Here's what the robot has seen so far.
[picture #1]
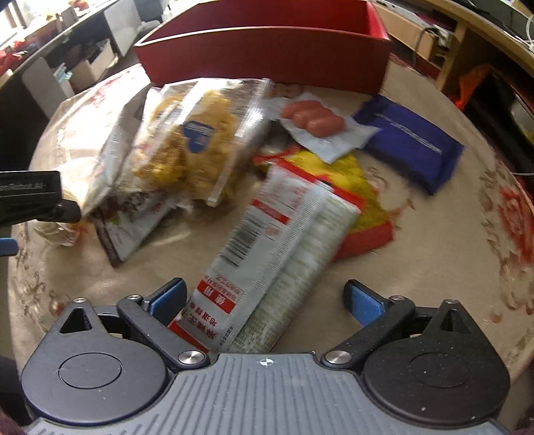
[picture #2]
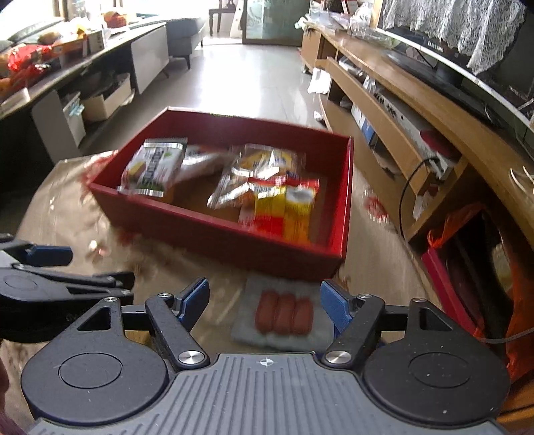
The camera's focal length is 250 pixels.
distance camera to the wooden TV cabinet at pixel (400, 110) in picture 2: 43.6 cm.
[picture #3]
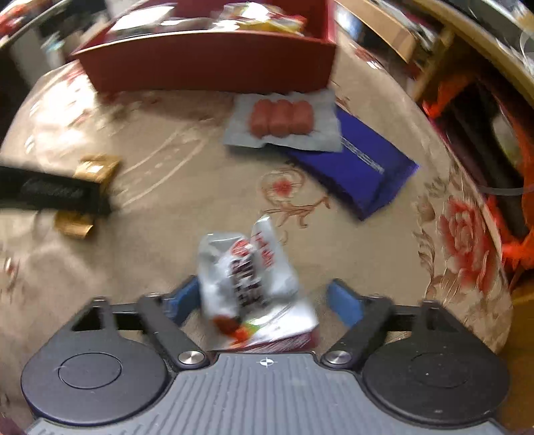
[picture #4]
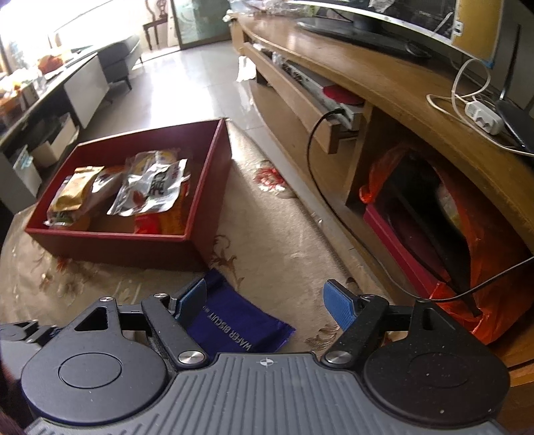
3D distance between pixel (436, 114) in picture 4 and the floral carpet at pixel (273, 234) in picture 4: 23.6 cm.
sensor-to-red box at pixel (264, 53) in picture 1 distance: 19.8 cm.
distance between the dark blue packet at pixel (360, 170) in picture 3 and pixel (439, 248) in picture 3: 9.2 cm.
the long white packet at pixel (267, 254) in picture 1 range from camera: 13.4 cm.
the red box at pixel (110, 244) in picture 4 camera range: 21.2 cm.
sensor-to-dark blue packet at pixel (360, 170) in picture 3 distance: 17.2 cm.
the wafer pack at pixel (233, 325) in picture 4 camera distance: 20.6 cm.
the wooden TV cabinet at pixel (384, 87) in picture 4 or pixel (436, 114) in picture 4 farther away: The wooden TV cabinet at pixel (384, 87) in picture 4.
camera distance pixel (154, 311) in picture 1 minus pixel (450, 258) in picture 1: -5.2 cm.
